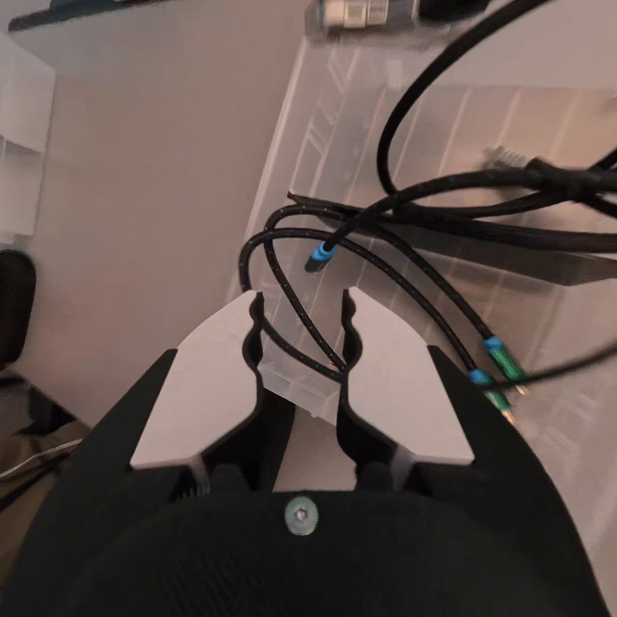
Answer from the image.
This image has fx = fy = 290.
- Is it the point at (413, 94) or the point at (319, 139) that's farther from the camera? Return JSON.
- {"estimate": "point at (319, 139)"}
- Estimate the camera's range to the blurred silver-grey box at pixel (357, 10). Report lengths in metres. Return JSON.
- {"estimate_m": 0.145}
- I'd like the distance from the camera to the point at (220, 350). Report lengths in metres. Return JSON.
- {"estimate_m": 0.092}
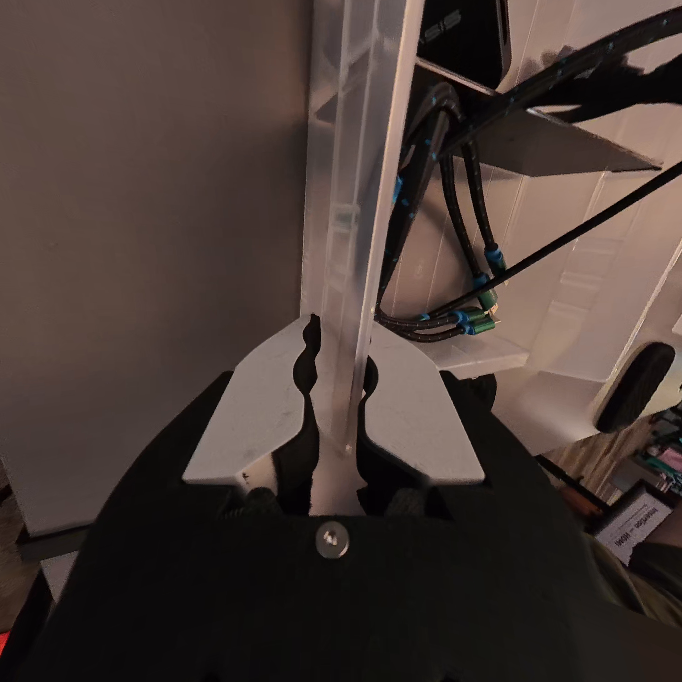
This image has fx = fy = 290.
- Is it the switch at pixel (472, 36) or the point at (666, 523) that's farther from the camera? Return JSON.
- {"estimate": "point at (666, 523)"}
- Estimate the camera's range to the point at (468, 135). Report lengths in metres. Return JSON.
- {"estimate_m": 0.119}
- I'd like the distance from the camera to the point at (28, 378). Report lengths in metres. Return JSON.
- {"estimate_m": 0.143}
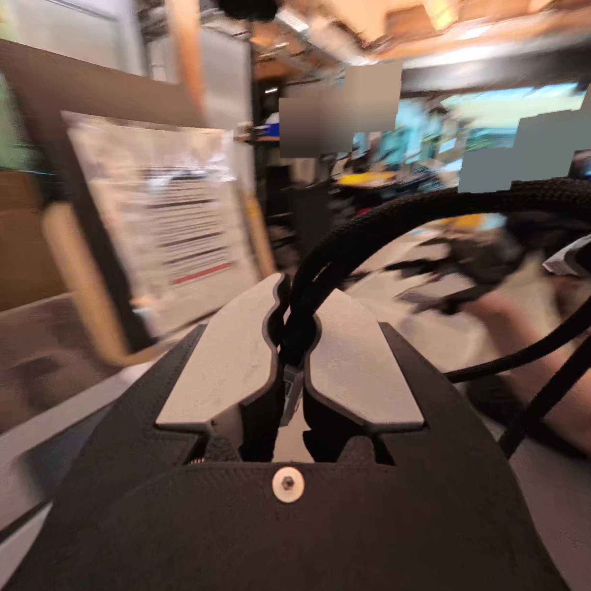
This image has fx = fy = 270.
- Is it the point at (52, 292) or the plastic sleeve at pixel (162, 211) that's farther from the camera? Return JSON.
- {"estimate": "point at (52, 292)"}
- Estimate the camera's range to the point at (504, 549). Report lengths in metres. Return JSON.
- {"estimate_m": 0.044}
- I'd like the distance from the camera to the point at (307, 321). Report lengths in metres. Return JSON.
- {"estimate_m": 0.099}
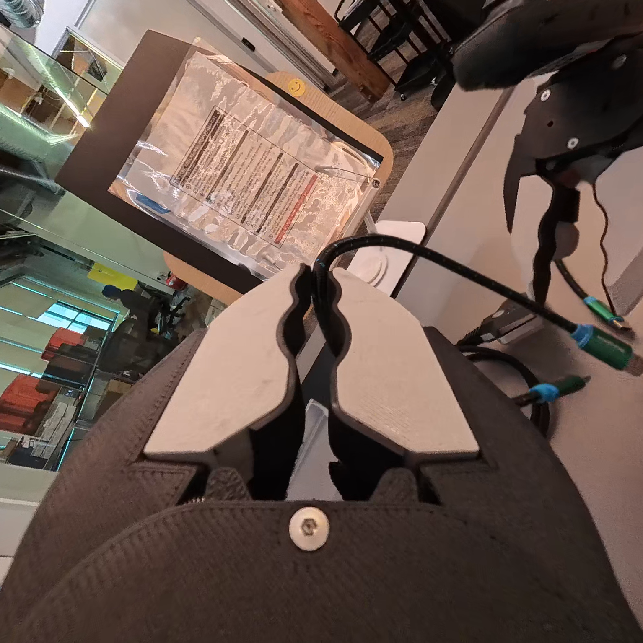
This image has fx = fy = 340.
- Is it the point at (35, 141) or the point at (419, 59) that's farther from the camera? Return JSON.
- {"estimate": "point at (35, 141)"}
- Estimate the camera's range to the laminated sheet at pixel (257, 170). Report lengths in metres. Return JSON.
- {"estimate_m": 0.473}
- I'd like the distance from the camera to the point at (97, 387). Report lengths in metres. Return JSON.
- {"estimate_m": 3.789}
